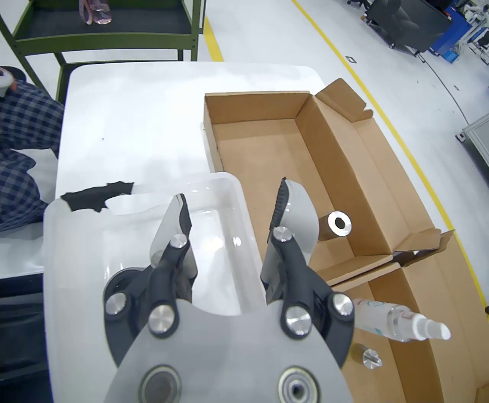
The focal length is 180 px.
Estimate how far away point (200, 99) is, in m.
0.39
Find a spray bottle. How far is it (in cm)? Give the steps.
Pixel: (386, 315)
Endpoints: (398, 341), (404, 305)
Span in the image = √((404 − 398)² + (341 − 305)²) = 36 px
Real span ≈ 3.9 cm
Distance = focal length × real span ÷ span in the image = 180 × 3.9 ÷ 36 = 19.5 cm
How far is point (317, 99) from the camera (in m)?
0.35
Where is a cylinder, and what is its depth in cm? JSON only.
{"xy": [336, 225], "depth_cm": 28.0}
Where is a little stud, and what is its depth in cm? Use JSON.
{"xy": [366, 356], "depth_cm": 21.2}
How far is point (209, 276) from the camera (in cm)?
26.3
